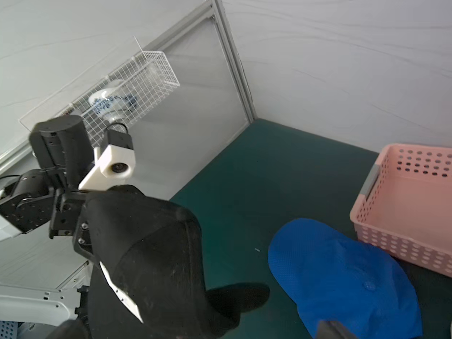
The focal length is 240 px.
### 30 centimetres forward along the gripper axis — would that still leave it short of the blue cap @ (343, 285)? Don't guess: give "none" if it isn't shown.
no

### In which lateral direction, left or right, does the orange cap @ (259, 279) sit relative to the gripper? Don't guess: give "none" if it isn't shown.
none

